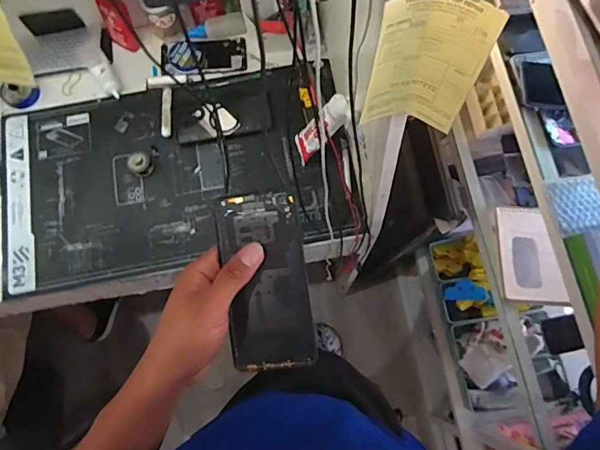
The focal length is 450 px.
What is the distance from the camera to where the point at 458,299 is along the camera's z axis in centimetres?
107.9

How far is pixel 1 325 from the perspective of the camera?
0.949 meters

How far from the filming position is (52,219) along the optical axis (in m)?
0.757

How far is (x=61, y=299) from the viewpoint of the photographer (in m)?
0.780

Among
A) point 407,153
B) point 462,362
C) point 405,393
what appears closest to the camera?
point 407,153

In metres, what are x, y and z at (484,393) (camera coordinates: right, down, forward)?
(0.431, 0.393, 1.052)

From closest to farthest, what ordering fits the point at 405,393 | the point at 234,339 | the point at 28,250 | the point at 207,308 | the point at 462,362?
the point at 207,308, the point at 234,339, the point at 28,250, the point at 462,362, the point at 405,393

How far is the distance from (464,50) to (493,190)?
837mm

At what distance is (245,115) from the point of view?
0.795 m

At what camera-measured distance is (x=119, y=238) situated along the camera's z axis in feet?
2.447

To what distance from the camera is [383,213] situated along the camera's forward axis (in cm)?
67.5

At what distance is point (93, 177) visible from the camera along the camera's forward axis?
0.778m

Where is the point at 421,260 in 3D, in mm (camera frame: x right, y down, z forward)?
(317, 94, 1179)

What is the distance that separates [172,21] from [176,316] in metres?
0.607

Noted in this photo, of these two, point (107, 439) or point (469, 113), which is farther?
point (469, 113)

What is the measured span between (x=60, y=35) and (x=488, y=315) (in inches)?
42.59

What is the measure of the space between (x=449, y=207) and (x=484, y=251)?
0.507 feet

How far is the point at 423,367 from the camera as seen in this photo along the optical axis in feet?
4.466

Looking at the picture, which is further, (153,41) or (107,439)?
(153,41)

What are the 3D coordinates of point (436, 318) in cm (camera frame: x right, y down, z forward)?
(34.6, 23.8, 114.9)

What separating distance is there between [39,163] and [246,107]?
37.0 centimetres

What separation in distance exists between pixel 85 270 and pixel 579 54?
2.440ft
